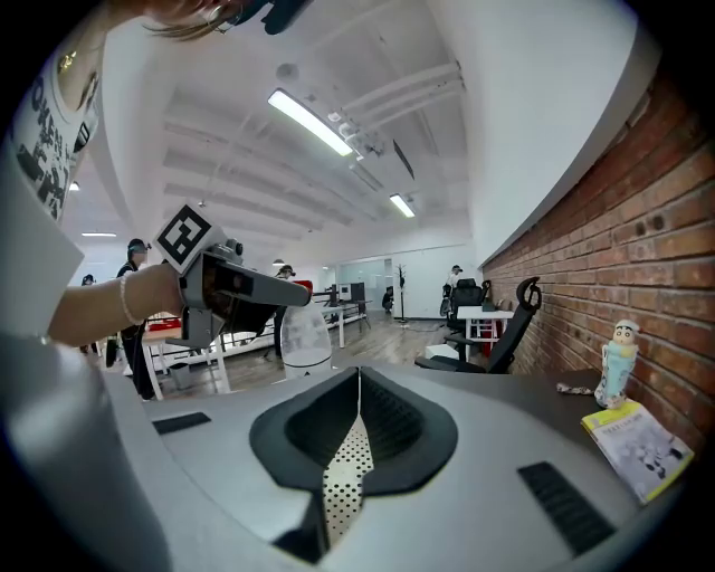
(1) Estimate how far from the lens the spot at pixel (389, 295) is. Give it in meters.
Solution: roughly 5.40m
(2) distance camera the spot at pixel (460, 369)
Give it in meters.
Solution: roughly 1.07m
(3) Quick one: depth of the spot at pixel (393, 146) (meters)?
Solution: roughly 1.80m
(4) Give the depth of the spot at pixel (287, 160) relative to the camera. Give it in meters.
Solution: roughly 2.55m
